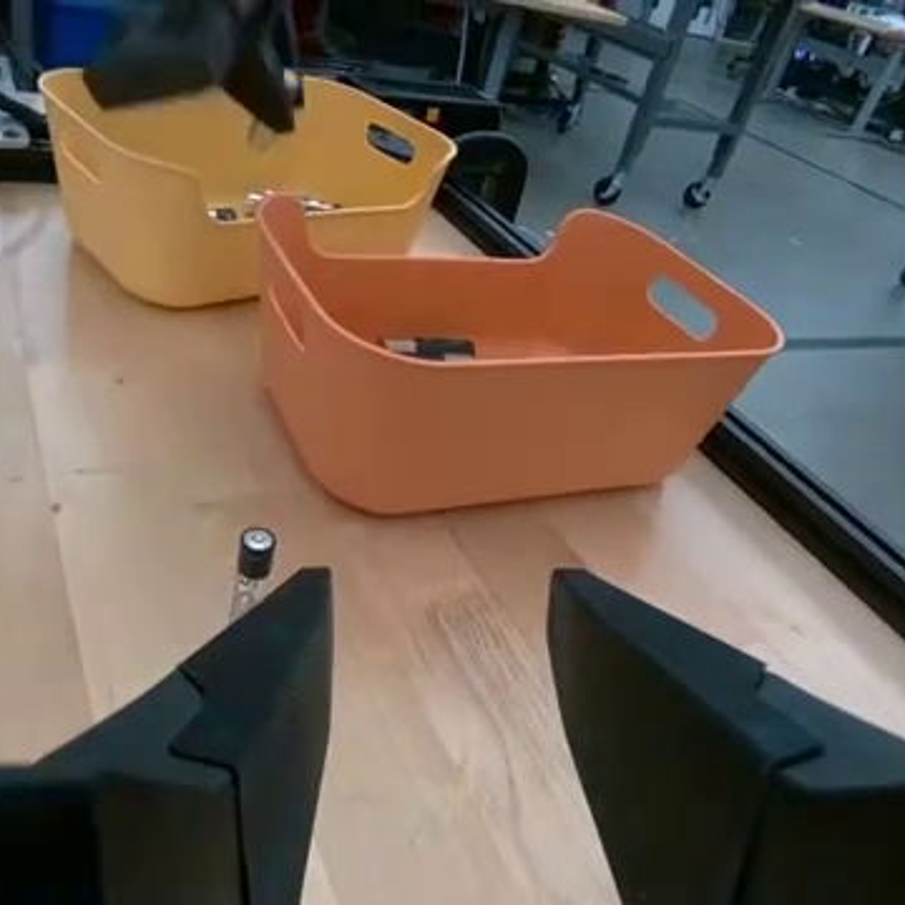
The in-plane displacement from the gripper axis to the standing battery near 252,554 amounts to 4.4 cm to the left and 5.2 cm down.
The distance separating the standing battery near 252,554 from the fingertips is 13.1 cm.
